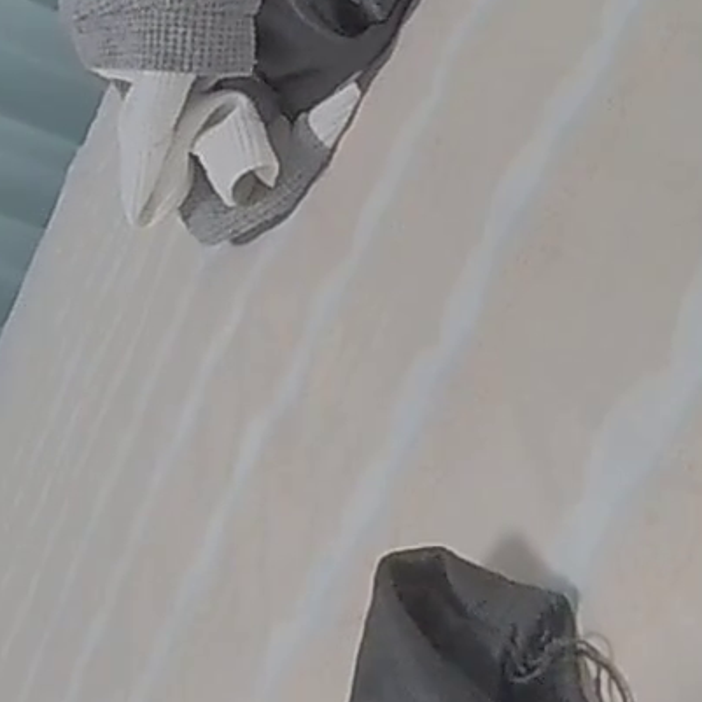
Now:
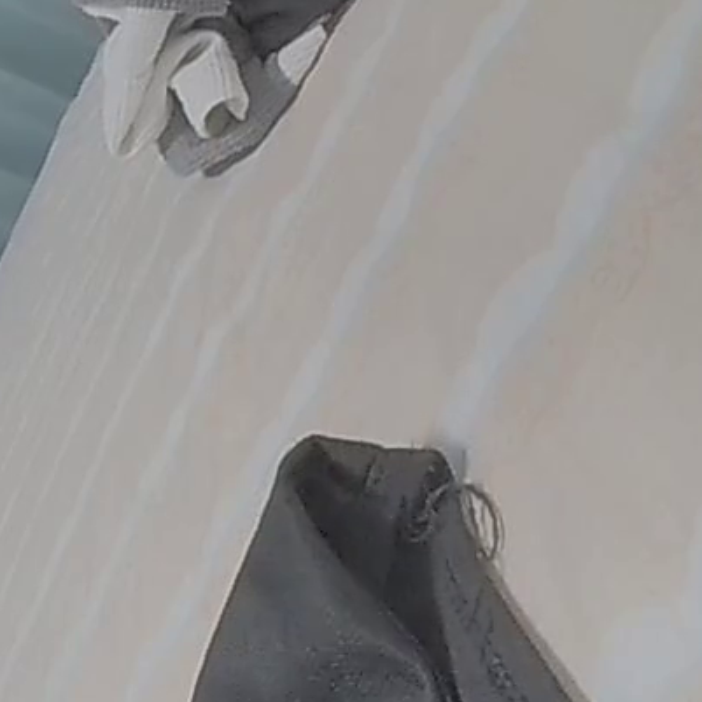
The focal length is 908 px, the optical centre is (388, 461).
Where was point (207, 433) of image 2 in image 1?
[254, 537]
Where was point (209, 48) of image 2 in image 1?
[234, 110]
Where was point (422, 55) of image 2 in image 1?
[481, 122]
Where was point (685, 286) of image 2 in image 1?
out of view
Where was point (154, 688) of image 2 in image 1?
out of view
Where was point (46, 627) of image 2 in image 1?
out of view
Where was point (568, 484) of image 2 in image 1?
out of view
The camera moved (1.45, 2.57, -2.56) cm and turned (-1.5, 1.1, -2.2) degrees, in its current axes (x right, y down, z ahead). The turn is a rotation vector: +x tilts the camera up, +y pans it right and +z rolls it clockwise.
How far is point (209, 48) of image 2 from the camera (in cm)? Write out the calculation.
In image 1: (234, 110)
Lens distortion: too large to triangulate
Depth ≈ 34.6 cm
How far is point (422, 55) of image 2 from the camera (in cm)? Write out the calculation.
In image 1: (481, 122)
Lens distortion: too large to triangulate
Depth ≈ 26.7 cm
